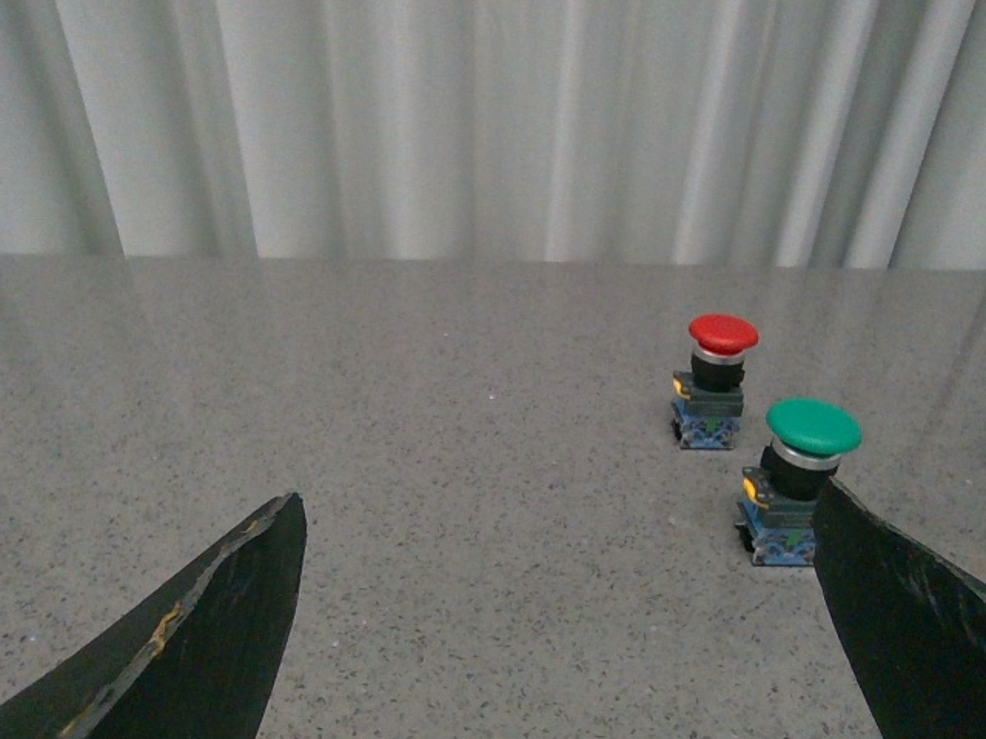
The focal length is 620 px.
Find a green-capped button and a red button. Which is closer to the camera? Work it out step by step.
Green-capped button: pixel (812, 427), depth ≈ 26.5 cm
Red button: pixel (720, 334), depth ≈ 34.2 cm
Compare the depths: 26.5 < 34.2
Closer to the camera: green-capped button
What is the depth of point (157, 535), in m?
0.31
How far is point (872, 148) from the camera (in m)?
0.63
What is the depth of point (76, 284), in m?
0.62
